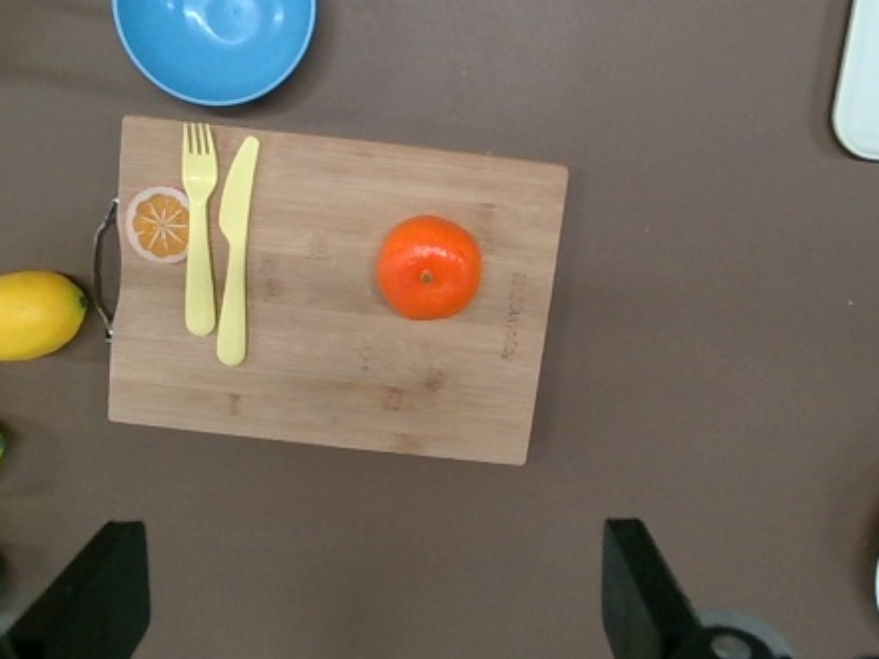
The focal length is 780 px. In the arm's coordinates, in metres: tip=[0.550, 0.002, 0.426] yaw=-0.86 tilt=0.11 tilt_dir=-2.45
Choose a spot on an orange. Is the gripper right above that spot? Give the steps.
Orange: pixel (429, 269)
Where the gripper would land: (413, 223)
Error right in the picture ≈ 0.011 m
Error up in the picture ≈ -0.028 m
Picture right, in the arm's axes = (cos(yaw), sin(yaw)) = (cos(-0.86), sin(-0.86)) = (0.652, -0.758)
Picture up, in the arm's axes = (-sin(yaw), cos(yaw)) = (0.758, 0.652)
Move = error right × picture right + error up × picture up = 0.011 × (0.652, -0.758) + (-0.028) × (0.758, 0.652) = (-0.014, -0.027) m
Target = tip + move = (0.550, 0.002) + (-0.014, -0.027) = (0.536, -0.025) m
Length of the move = √((-0.014)² + (-0.027)²) = 0.030 m
Lined up (within 0.02 m)? 0.030 ≥ 0.02, so no
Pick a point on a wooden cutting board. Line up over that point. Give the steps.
Wooden cutting board: pixel (343, 377)
Where the gripper would land: (413, 223)
Error right in the picture ≈ -0.057 m
Error up in the picture ≈ -0.125 m
Picture right, in the arm's axes = (cos(yaw), sin(yaw)) = (cos(-0.86), sin(-0.86)) = (0.652, -0.758)
Picture up, in the arm's axes = (-sin(yaw), cos(yaw)) = (0.758, 0.652)
Move = error right × picture right + error up × picture up = -0.057 × (0.652, -0.758) + (-0.125) × (0.758, 0.652) = (-0.132, -0.038) m
Target = tip + move = (0.550, 0.002) + (-0.132, -0.038) = (0.418, -0.036) m
Length of the move = √((-0.132)² + (-0.038)²) = 0.137 m
Lined up already (within 0.02 m)? 0.137 ≥ 0.02, so no
